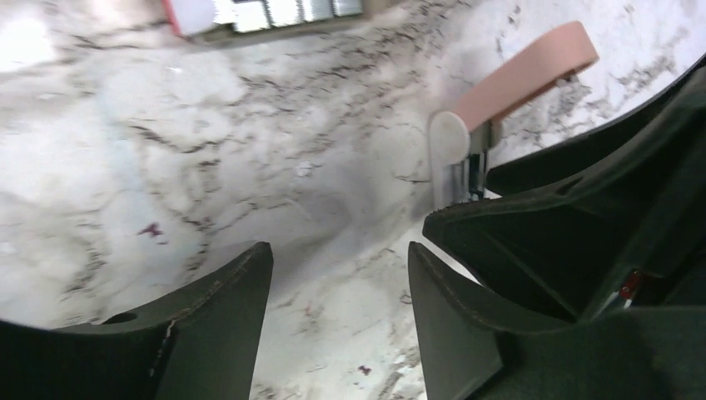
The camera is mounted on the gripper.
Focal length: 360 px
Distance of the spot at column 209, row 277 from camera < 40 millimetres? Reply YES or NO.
NO.
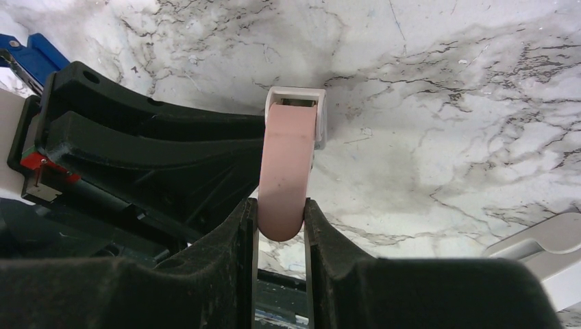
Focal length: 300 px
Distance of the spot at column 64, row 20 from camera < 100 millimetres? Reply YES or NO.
NO.
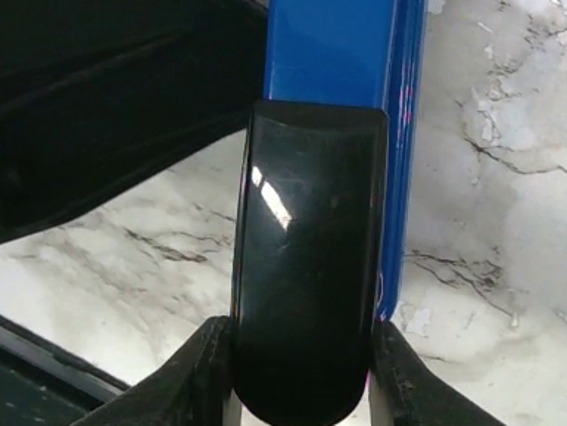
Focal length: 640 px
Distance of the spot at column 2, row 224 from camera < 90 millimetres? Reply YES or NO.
NO.
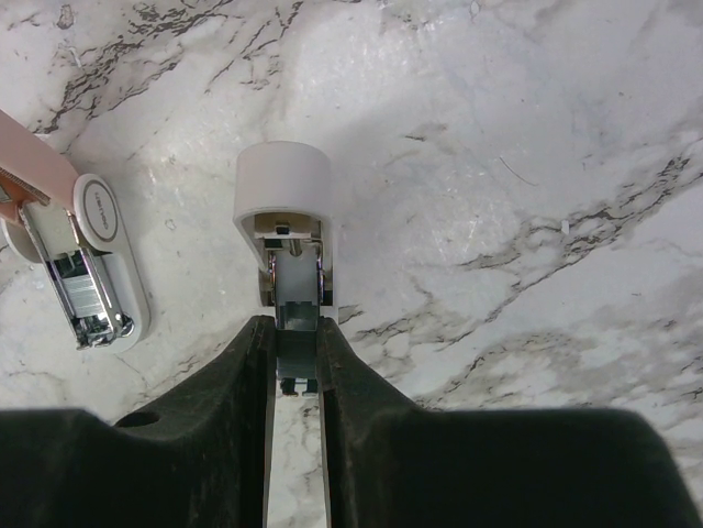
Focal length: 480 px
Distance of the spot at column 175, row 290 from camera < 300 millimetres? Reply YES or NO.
YES.
